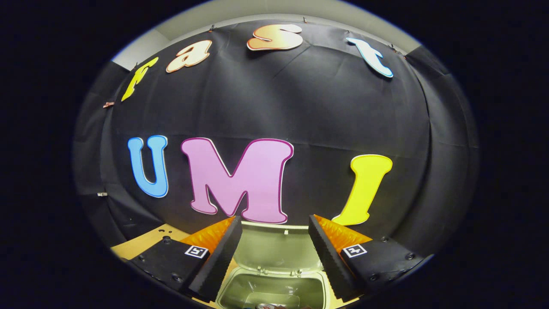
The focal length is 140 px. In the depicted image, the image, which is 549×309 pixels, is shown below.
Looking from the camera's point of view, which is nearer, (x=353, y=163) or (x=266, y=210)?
(x=353, y=163)

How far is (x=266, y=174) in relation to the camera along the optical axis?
0.36 metres

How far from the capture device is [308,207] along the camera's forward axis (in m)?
0.37

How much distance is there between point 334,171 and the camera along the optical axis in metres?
0.34

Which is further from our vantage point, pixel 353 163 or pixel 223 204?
pixel 223 204

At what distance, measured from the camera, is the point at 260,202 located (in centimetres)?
37.9

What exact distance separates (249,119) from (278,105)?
0.09 m

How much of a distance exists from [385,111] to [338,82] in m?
0.18

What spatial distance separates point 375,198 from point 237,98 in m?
0.55

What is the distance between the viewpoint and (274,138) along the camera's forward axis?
0.34m

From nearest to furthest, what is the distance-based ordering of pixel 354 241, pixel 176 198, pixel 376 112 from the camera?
1. pixel 354 241
2. pixel 376 112
3. pixel 176 198

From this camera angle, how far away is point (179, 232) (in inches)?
23.13

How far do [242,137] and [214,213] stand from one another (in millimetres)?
320

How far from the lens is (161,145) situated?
1.217 feet

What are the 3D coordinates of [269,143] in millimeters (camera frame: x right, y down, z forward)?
(-13, -44, 343)

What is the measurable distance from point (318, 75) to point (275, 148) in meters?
0.26

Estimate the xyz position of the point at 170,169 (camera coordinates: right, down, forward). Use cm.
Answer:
(-38.4, 4.5, 39.5)

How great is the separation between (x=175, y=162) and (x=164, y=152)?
71 mm

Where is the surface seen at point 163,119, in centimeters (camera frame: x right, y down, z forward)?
(-40.4, -16.1, 35.5)

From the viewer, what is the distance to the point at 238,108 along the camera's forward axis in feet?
1.11

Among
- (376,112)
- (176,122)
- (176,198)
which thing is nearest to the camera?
(376,112)

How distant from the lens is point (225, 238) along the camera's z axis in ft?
0.29

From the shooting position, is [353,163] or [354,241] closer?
[354,241]
